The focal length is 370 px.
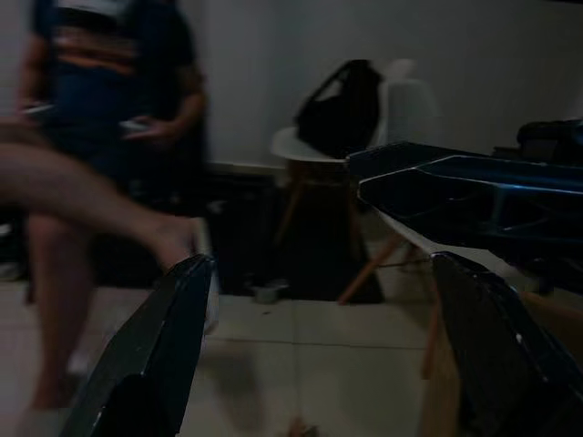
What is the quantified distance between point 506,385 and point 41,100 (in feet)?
4.146

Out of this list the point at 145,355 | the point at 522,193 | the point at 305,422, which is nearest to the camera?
the point at 145,355

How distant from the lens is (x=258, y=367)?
3.284 ft

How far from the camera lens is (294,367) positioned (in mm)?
1008

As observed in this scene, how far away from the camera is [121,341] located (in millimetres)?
74

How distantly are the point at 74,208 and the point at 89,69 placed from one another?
0.460m

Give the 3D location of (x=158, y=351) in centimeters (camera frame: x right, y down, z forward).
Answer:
(-2.7, 2.6, 7.0)

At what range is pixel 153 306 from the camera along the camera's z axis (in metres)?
0.082

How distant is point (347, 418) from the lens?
0.902 metres

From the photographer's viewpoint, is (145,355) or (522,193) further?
(522,193)

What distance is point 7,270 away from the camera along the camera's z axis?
114.1 cm

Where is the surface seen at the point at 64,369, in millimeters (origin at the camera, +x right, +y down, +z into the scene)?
(-527, 348, 829)

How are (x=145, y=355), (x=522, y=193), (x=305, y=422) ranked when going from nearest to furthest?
(x=145, y=355)
(x=522, y=193)
(x=305, y=422)

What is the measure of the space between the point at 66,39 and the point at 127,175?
391mm

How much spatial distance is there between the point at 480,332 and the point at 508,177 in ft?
0.145

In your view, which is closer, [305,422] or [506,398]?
[506,398]

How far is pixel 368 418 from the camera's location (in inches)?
35.71

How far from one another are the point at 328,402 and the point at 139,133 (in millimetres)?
833

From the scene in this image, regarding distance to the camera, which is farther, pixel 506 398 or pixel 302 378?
pixel 302 378

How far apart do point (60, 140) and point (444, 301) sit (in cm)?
101.6

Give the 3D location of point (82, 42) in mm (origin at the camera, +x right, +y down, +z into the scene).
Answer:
(-543, -434, 929)

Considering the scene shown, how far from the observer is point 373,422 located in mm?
899

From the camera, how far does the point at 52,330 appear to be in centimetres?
77.9
